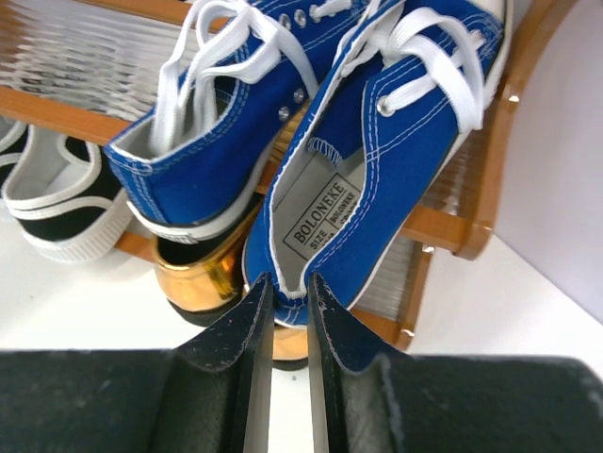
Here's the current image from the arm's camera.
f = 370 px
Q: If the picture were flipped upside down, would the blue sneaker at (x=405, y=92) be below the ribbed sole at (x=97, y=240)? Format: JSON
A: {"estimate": "yes"}
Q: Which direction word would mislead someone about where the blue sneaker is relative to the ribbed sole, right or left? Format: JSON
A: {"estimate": "left"}
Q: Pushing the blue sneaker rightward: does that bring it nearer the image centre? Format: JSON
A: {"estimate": "no"}
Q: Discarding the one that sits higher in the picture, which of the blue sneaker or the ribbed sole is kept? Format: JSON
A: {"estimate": "the ribbed sole"}
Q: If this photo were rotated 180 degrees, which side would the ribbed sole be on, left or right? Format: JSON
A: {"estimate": "right"}
